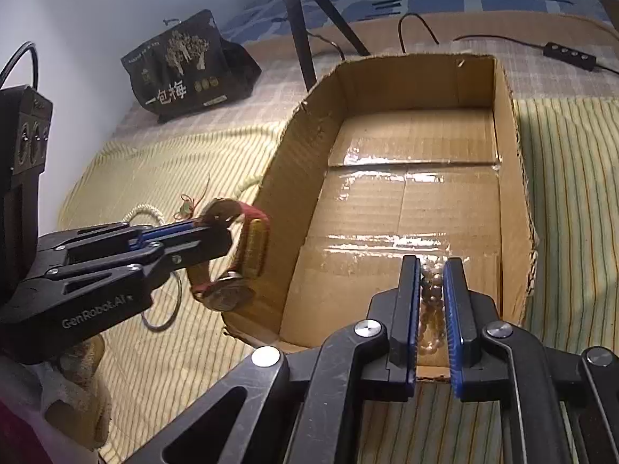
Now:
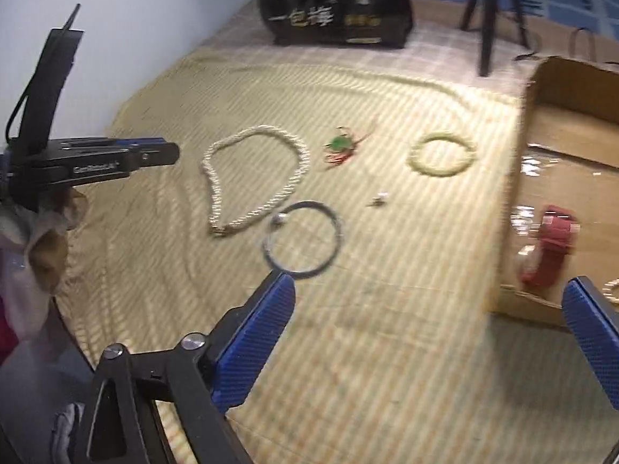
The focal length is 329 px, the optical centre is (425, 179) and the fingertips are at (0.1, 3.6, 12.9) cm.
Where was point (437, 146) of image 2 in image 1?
[252, 191]
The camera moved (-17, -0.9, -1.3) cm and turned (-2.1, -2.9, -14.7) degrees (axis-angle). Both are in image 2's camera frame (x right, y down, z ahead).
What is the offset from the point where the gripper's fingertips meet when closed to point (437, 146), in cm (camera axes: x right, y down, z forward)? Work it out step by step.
Match in image 1: (252, 191)
Lens distortion: too large to triangulate
Depth: about 32.4 cm
Right of the camera = (x - centre x) * depth / focal length = (437 - 425) * 32.4 / 329 = 1.2 cm
Down from the camera = (y - centre y) * depth / focal length = (146 - 179) * 32.4 / 329 = -3.2 cm
From the fingertips = (right, down, depth) - fingertips = (1.2, -3.2, 32.4) - (0.1, 3.6, 12.9) = (1.1, -6.8, 19.5) cm
If I closed now, would that point be between the fingertips? no
